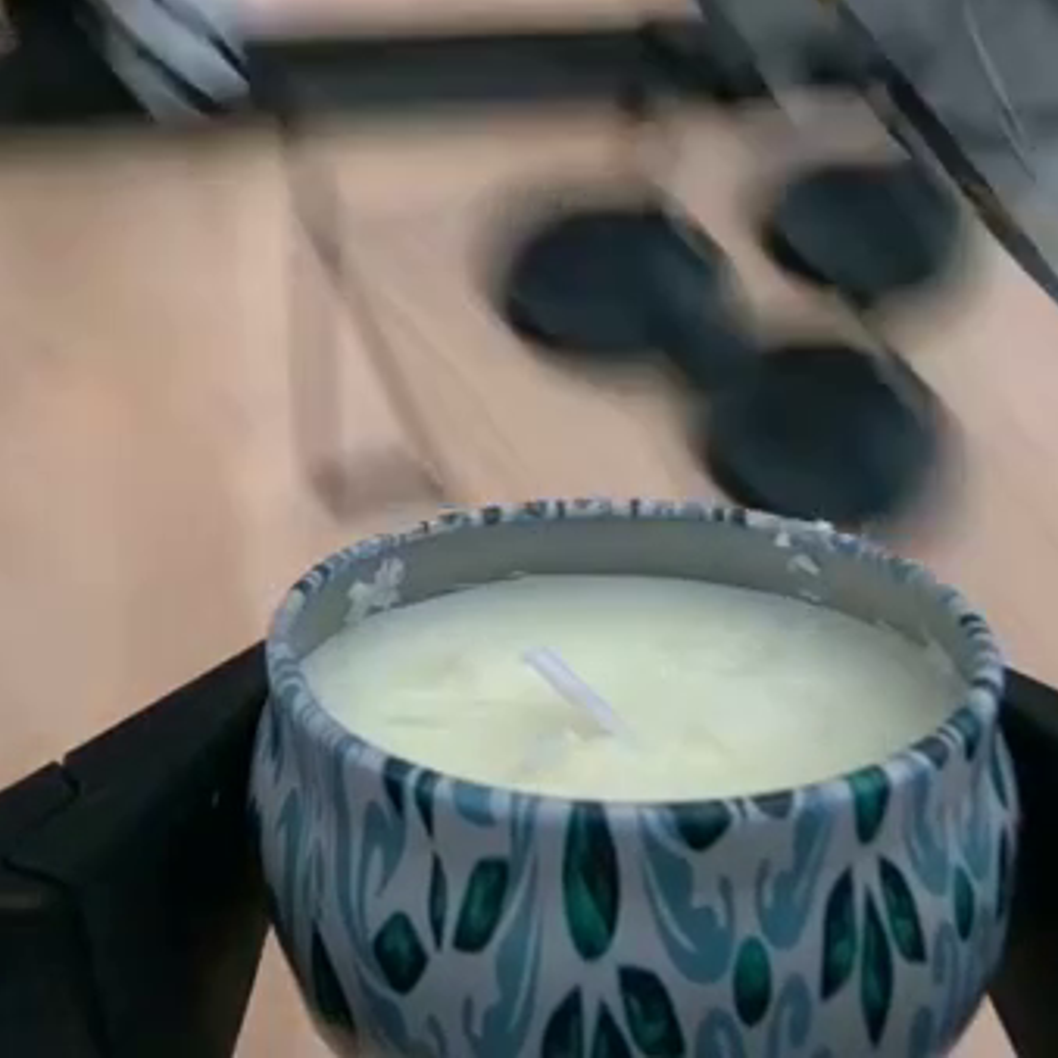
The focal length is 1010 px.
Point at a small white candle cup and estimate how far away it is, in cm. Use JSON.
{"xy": [504, 919], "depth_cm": 6.5}
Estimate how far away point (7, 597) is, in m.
0.370
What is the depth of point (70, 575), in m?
0.378
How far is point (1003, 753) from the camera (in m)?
0.079
